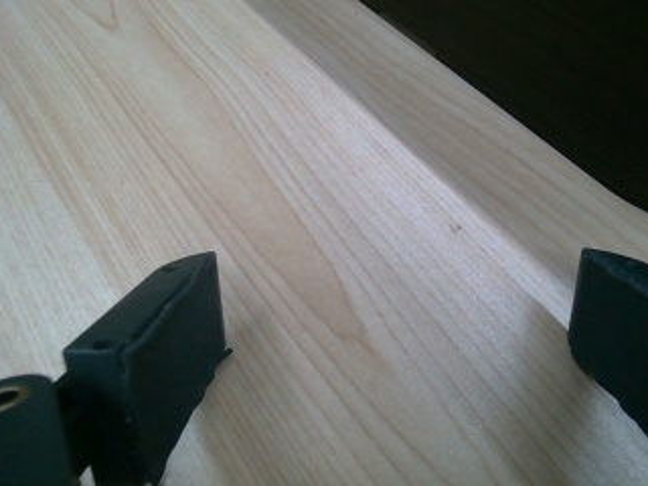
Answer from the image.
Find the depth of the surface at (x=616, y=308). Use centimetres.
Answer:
The surface at (x=616, y=308) sits about 7.1 centimetres away.
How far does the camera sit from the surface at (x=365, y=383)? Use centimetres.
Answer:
The surface at (x=365, y=383) sits about 9.7 centimetres away.
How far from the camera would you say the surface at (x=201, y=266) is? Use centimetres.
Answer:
It's about 8.1 centimetres away.
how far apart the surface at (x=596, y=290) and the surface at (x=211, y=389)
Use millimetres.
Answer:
I'd say 81 millimetres.
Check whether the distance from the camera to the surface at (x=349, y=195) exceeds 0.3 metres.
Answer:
no
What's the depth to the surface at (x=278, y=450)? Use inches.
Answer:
Close to 3.6 inches.
